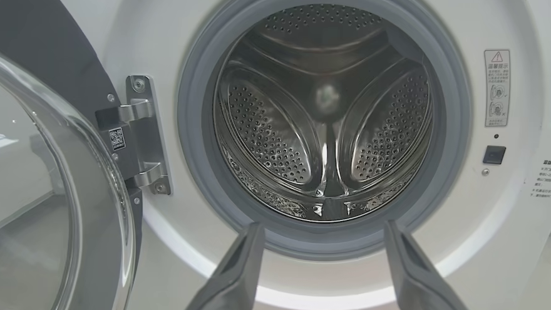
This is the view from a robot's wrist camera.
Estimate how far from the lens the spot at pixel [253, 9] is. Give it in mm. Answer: Depth: 304 mm.
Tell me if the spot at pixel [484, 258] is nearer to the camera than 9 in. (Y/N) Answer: N.
